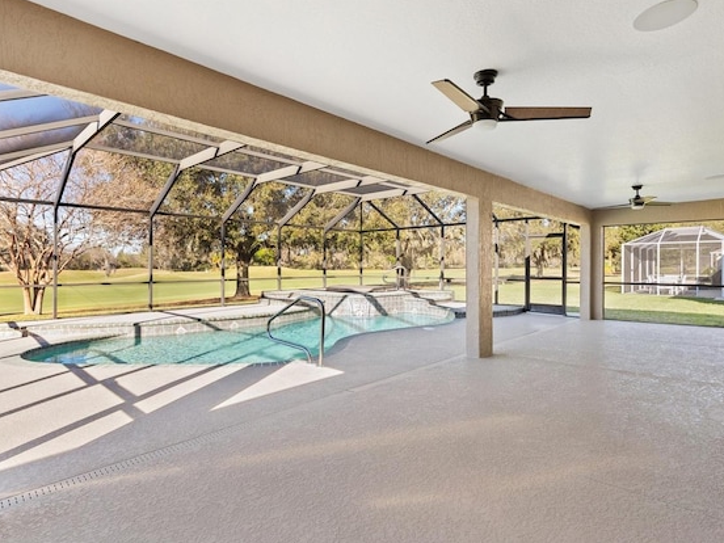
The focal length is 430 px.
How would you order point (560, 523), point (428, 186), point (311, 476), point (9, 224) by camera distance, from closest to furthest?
point (560, 523) < point (311, 476) < point (428, 186) < point (9, 224)

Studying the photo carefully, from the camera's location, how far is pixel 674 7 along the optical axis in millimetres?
2212

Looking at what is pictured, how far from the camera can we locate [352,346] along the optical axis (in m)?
6.53

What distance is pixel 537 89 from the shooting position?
3.31m

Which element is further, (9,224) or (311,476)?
(9,224)

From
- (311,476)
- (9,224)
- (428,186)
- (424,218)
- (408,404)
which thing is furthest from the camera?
(424,218)

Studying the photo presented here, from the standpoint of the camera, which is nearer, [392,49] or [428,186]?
[392,49]

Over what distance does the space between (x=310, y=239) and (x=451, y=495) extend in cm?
1191

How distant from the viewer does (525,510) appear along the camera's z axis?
2.21 meters

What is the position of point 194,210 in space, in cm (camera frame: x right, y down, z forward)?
(-487, -178, 1266)

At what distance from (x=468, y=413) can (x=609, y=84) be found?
9.15 feet

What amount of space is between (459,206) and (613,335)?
7.34 m

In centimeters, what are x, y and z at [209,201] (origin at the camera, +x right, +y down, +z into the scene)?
(-445, -204, 1265)

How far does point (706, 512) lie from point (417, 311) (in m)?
9.75

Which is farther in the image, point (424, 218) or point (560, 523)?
point (424, 218)

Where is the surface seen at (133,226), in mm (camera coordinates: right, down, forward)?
(-6454, -1276, 12264)

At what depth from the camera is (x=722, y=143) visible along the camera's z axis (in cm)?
468

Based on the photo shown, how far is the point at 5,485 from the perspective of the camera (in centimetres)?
249

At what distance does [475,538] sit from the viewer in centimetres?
199

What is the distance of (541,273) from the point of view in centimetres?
1134

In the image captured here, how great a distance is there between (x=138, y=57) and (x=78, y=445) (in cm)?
263

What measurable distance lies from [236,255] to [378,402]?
10185mm

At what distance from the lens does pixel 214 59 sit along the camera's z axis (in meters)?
2.83
